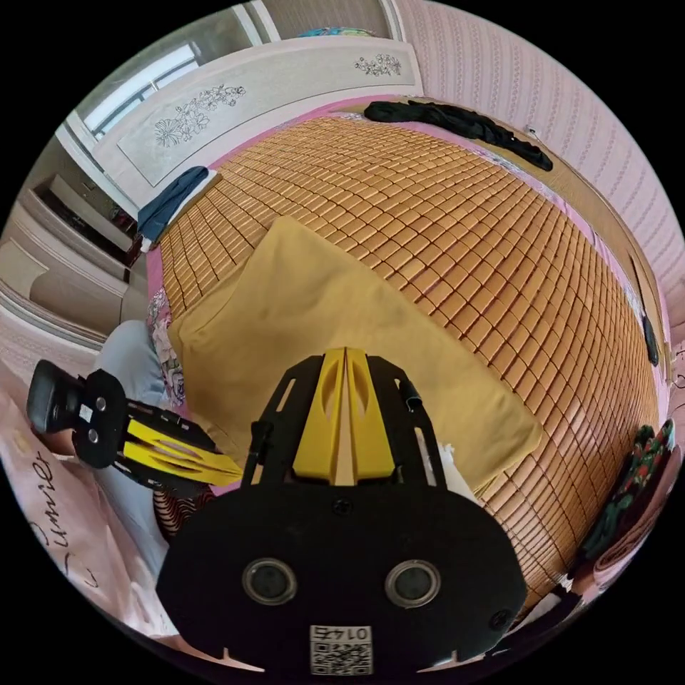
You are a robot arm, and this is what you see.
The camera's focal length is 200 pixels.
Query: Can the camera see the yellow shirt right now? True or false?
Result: true
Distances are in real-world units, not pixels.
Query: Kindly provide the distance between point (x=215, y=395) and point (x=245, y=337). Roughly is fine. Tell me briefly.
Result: Around 81 millimeters, point to point.
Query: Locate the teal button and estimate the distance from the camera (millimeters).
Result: I'd need a view that shows the teal button, and this one doesn't.
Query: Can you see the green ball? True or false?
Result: false
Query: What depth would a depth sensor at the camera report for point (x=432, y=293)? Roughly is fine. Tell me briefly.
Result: I'd estimate 212 millimeters.
